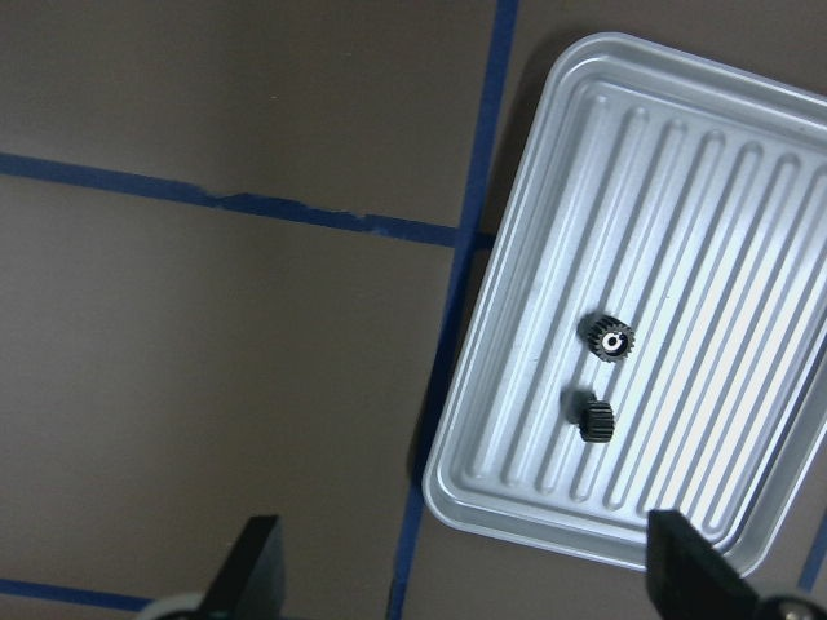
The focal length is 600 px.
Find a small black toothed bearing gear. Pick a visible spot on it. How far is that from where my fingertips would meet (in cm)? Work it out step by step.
Where the fingertips would meet: at (460, 526), depth ≈ 16.0 cm
Small black toothed bearing gear: at (610, 336), depth ≈ 30.3 cm
Ahead = object depth − fingertip depth = 30.3 − 16.0 = 14.3 cm
Right of the fingertips ≈ 8.6 cm
Down from the fingertips ≈ -4.4 cm
Straight-line distance = √(ahead² + right² + down²) = √(14.3² + 8.6² + (-4.4)²) = 17.3 cm
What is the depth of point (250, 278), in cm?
30.3
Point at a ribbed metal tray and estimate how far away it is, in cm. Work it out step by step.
Position in the image: (667, 206)
Edge pixels: (592, 557), (740, 71)
Span in the image = √((740 − 592)² + (557 − 71)²) = 508 px
True span ≈ 26.0 cm
Depth = focal length × true span / span in the image = 600 × 26.0 / 508 = 30.7 cm
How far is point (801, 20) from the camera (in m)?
0.28
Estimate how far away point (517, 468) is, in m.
0.33
